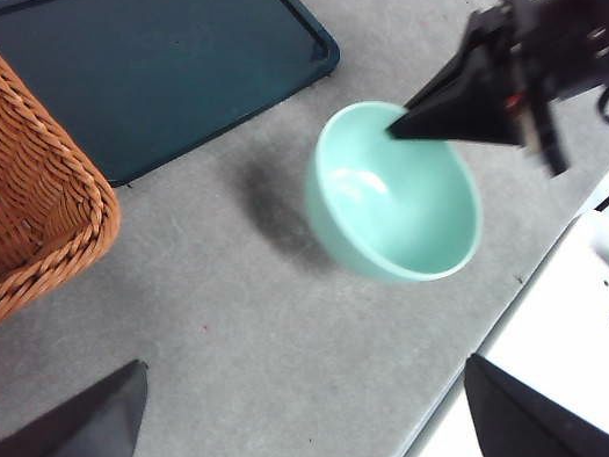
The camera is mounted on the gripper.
1. Range to the spot at pixel 411,6 (cm)?
58.1 cm, roughly.
2. Range to the spot at pixel 22,15 (cm)?
38.5 cm, roughly.
3. Range to the spot at pixel 447,69 (cm)?
35.6 cm, roughly.
4. Range to the spot at pixel 94,311 (cm)?
31.8 cm, roughly.
5. Range to the spot at pixel 5,392 (cm)?
28.3 cm, roughly.
6. Range to the spot at pixel 241,381 (cm)?
33.2 cm, roughly.
7. Roughly how far is the spot at pixel 255,376 from the spot at pixel 94,311 in the actual scene (cm)?
Close to 10.7 cm.
